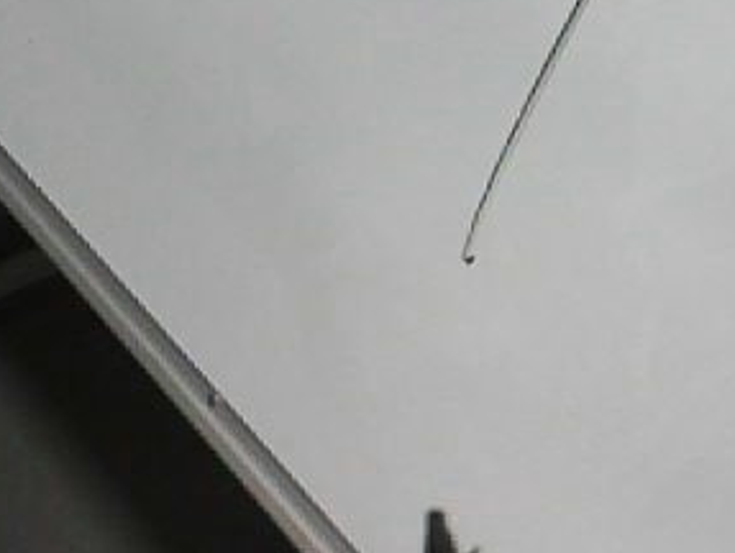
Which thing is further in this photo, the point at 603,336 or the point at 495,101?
the point at 495,101

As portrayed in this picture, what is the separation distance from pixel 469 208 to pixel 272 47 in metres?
0.110

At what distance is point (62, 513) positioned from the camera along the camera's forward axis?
124.3 cm

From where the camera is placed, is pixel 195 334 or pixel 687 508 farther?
pixel 195 334

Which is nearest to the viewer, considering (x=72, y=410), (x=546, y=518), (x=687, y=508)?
(x=687, y=508)

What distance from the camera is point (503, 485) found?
0.419 m

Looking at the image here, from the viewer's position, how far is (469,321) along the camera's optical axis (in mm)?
429

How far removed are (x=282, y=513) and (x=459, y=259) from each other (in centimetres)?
12.0

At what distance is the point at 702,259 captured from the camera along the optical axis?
14.95 inches

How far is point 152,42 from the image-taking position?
52.1 centimetres

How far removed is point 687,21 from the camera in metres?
0.387

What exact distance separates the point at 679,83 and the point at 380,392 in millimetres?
150

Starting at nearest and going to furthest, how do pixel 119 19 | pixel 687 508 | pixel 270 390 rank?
pixel 687 508 → pixel 270 390 → pixel 119 19

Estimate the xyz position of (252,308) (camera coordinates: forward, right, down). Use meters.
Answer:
(0.486, -0.044, 0.012)

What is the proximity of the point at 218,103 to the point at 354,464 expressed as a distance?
0.153m

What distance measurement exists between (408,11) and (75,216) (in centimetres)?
18.1

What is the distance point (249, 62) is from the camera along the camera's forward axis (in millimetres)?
492

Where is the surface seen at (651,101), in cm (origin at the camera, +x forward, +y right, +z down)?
(39.3, 8.9, -5.5)

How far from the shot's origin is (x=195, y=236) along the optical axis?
0.505 meters

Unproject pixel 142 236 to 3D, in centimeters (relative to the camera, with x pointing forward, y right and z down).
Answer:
(52.1, -9.2, -1.6)

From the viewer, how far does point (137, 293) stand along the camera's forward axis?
0.522m

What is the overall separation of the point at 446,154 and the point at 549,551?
13.9 centimetres

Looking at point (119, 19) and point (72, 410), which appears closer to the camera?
point (119, 19)
